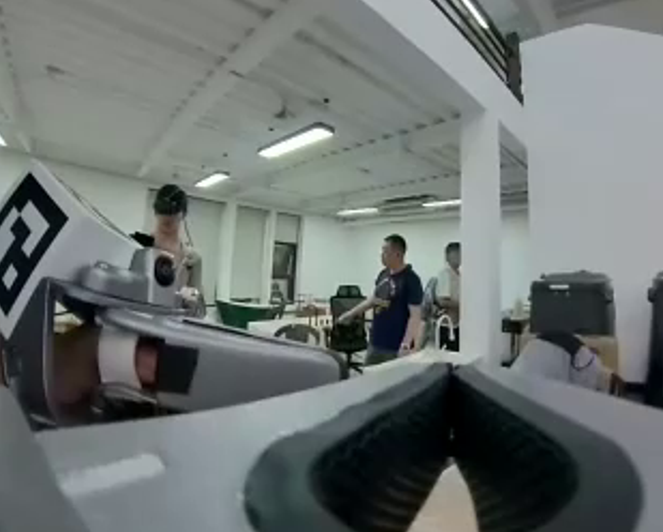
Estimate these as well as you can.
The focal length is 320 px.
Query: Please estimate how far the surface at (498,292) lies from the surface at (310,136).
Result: 6.9 ft
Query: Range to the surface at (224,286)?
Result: 20.7 ft
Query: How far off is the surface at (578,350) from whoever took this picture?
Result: 4.2 ft
